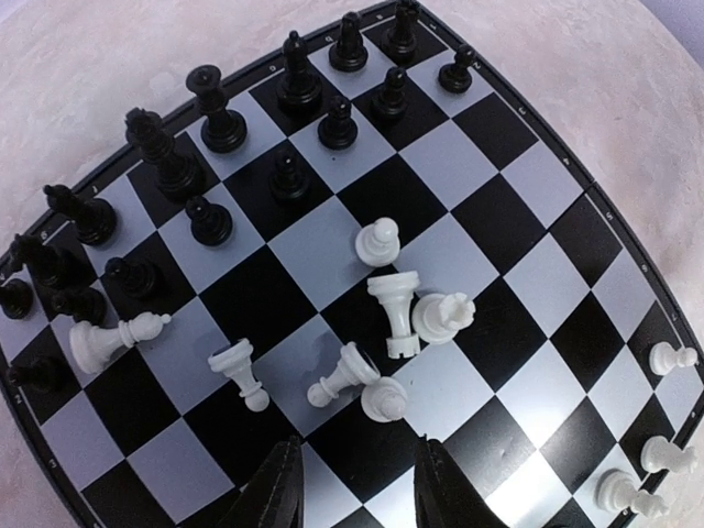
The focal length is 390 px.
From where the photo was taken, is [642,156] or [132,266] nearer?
[132,266]

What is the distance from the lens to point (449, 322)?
4.35 inches

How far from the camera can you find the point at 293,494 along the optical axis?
0.268ft

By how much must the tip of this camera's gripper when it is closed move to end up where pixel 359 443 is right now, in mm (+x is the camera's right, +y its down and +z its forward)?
(1, 12, 32)

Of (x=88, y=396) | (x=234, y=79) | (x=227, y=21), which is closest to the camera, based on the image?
(x=88, y=396)

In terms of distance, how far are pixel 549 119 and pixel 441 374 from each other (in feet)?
0.490

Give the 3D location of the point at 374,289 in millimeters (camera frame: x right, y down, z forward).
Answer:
(7, 8, 125)

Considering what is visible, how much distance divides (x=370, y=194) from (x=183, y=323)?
8.5 cm

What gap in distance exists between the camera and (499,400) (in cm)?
13.3

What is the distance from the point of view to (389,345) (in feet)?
0.414

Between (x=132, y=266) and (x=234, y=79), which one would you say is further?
(x=234, y=79)

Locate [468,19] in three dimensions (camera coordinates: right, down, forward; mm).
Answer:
(70, -149, 197)

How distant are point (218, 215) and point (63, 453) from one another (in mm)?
119

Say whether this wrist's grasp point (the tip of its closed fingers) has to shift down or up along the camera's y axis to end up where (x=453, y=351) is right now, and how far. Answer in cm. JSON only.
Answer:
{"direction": "up", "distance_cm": 1.9}

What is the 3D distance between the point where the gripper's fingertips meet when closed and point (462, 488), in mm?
35

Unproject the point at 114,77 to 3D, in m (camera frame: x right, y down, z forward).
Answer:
(-0.133, -0.104, 0.171)

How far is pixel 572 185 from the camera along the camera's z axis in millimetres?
157

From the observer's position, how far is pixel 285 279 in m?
0.137

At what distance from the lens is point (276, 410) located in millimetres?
126

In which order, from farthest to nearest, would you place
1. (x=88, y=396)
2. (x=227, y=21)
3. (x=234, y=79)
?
(x=227, y=21)
(x=234, y=79)
(x=88, y=396)

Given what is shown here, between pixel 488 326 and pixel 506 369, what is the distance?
0.059 feet

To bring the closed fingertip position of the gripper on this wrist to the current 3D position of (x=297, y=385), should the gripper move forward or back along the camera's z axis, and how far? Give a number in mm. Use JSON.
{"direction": "forward", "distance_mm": 35}

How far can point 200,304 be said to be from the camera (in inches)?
5.21

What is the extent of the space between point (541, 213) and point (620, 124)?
0.373ft

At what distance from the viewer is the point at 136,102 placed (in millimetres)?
168

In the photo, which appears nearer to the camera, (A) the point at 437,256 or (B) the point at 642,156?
(A) the point at 437,256

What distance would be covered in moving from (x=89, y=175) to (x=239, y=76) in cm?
8.0
